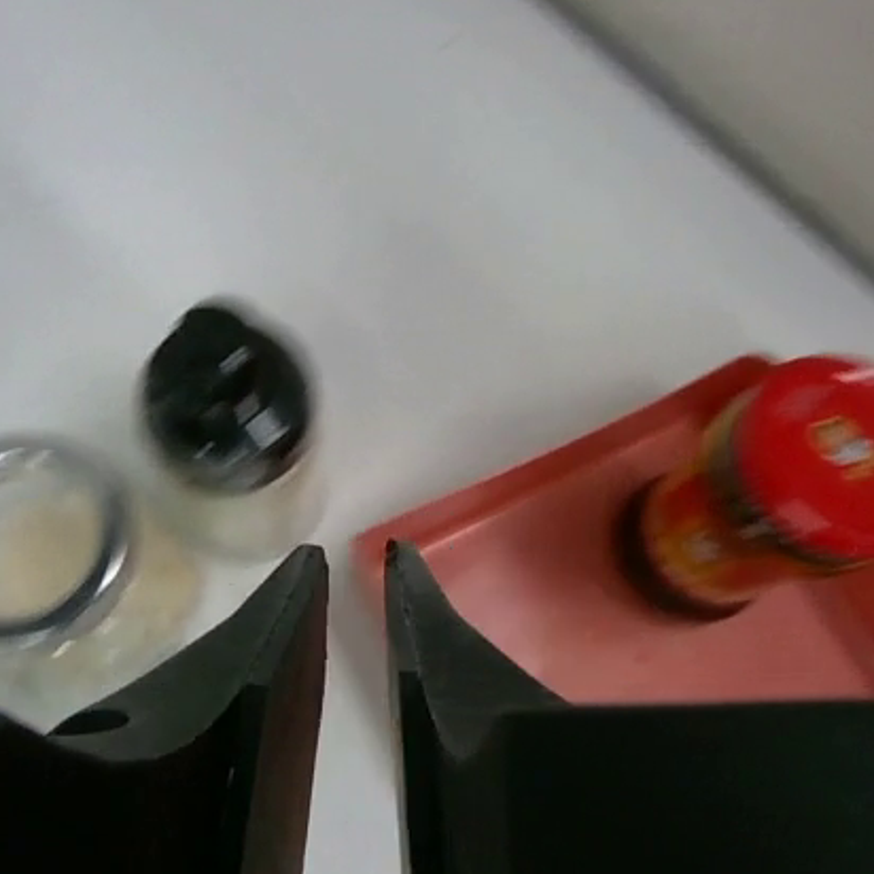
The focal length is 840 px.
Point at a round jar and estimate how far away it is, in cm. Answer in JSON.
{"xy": [813, 480], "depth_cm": 24.7}
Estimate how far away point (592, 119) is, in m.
0.469
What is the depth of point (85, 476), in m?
0.265
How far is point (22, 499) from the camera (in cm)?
26.1
